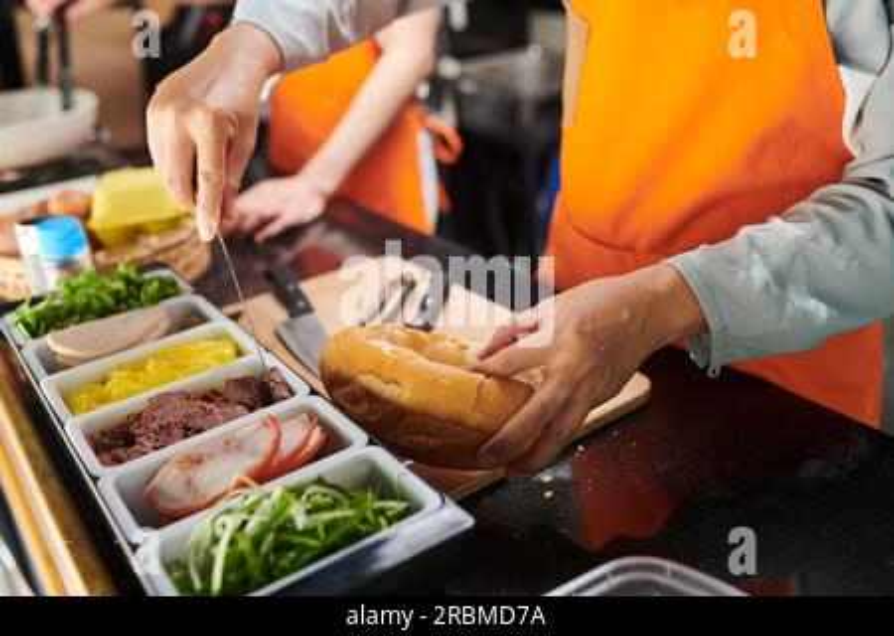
the crusty bread roll at (418, 392) measured width ... 8.9 centimetres
the yellow cheese block at (130, 205) est. width ... 8.5 centimetres
width across the knife at (298, 320) ... 3.5 centimetres
nearer of the yellow cheese block at (130, 205) and the crusty bread roll at (418, 392) ... the crusty bread roll
viewer distance to the sliced ham at (213, 470) ... 94.4 centimetres
the knife at (298, 320) → the white food tray at (334, 472) length ... 31.4 centimetres
the yellow pickled vegetable at (151, 372) estimated length ... 14.0 centimetres
